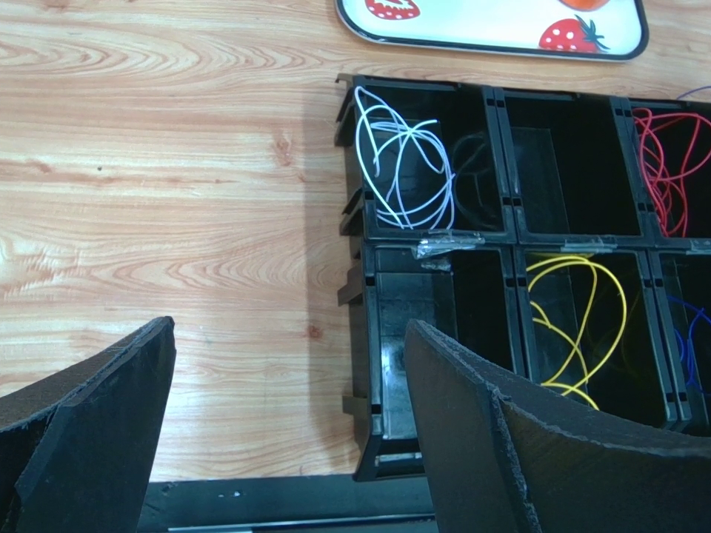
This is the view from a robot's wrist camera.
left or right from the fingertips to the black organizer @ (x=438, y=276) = Right
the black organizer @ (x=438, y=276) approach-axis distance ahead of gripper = 0.196 metres
